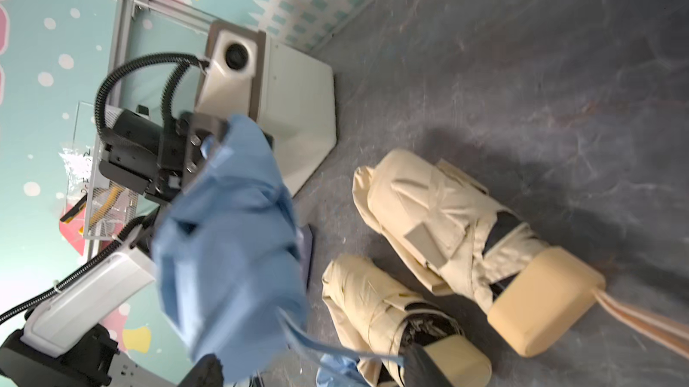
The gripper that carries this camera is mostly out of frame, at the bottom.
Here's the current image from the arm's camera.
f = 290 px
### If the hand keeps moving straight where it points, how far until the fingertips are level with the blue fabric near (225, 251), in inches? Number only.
1.3

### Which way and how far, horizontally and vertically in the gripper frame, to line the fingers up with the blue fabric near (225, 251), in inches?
1.3 left and 0.9 up

